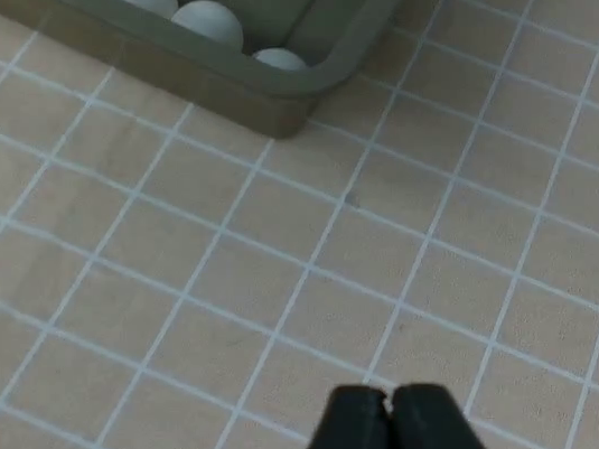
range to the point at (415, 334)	48.3 centimetres.
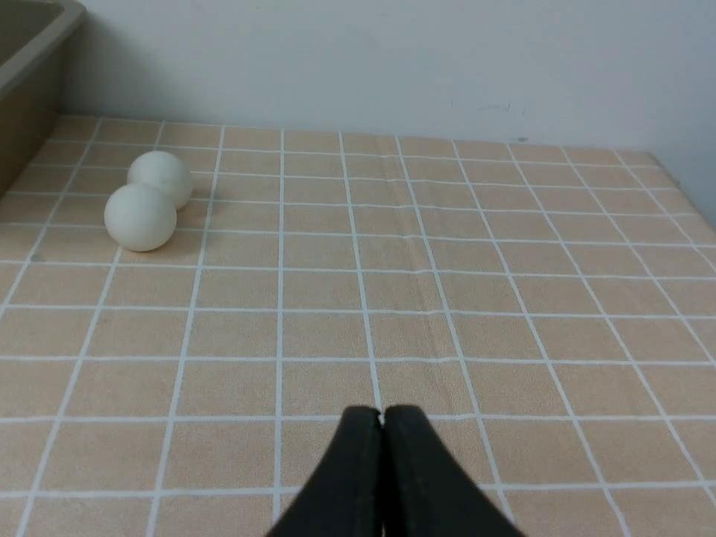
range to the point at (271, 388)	32.8 centimetres.
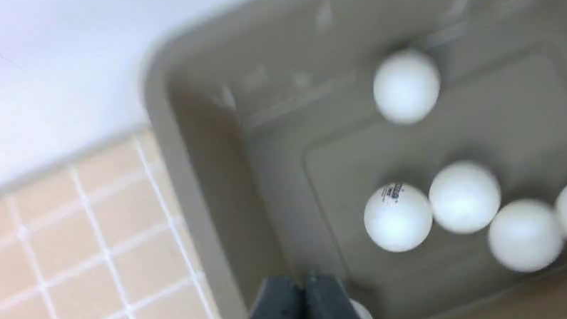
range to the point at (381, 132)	42.5 centimetres.
